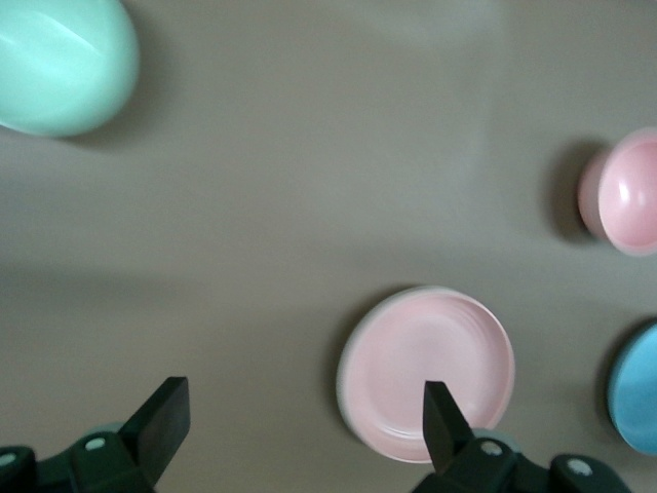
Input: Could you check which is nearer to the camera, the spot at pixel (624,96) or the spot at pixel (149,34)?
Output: The spot at pixel (149,34).
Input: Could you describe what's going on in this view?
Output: A few colourful dishes are spread out on a plain surface, including a pink plate, a pink bowl, a blue round dish and a mint green rounded object. Two black gripper fingers reach in from the bottom, with one overlapping the edge of the pink plate.
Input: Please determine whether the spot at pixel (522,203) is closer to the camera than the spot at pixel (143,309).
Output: No.
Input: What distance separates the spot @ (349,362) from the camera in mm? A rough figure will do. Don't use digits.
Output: Four hundred nine millimetres.
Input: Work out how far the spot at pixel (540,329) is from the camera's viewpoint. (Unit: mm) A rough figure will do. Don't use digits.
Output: Four hundred ninety-seven millimetres.
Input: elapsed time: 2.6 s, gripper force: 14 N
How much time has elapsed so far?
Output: 2.6 s
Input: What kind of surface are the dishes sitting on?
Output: They are on a plain, smooth, greyish surface.
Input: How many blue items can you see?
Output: There is one blue item, partly cut off at the edge of the view.
